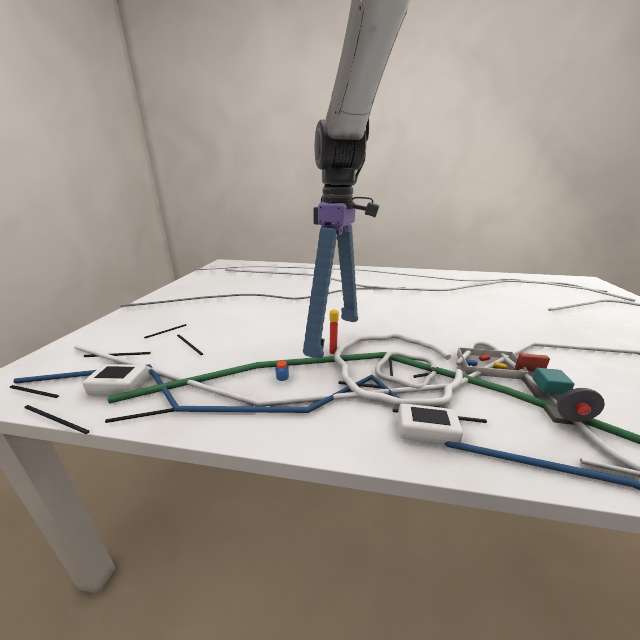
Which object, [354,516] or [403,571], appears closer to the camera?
[403,571]

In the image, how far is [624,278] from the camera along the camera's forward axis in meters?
2.072

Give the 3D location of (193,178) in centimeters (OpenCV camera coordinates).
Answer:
(-96.0, -107.4, 227.4)

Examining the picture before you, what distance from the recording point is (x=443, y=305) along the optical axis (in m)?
1.080

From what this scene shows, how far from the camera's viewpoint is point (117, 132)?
77.51 inches

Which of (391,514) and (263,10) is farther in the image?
(263,10)

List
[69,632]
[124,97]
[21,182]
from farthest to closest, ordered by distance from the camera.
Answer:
[124,97]
[21,182]
[69,632]

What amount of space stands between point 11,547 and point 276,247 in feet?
6.733

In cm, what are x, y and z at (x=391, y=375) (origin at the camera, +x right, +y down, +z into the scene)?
(16.2, 12.6, 68.1)

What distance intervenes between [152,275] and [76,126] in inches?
39.86

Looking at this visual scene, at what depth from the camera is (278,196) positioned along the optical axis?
2.226 meters

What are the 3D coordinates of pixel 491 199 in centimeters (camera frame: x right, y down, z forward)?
(114.8, -80.7, 200.7)

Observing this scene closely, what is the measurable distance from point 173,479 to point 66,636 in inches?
19.19

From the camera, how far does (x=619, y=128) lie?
1.750 m

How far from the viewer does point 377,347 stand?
2.646ft

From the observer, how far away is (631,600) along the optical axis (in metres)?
0.906

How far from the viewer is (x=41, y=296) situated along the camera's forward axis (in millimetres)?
1583

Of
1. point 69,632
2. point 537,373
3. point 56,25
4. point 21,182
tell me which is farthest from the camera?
point 56,25

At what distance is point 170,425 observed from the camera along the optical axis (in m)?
0.548

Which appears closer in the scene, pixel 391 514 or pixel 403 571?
pixel 403 571

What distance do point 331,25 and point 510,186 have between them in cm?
147.5

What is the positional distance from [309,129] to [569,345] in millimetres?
1957

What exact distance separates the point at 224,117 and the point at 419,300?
1.926 metres
